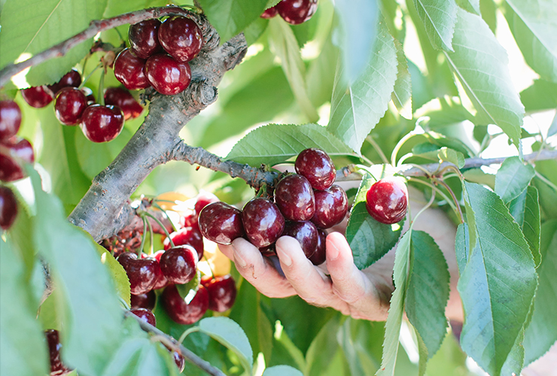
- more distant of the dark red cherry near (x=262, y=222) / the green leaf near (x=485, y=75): the green leaf
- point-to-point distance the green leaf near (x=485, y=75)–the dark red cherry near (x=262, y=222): 16.5 cm
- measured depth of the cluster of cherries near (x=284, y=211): 29.8 cm
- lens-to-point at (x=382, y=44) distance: 29.7 cm
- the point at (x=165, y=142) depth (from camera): 30.3 cm
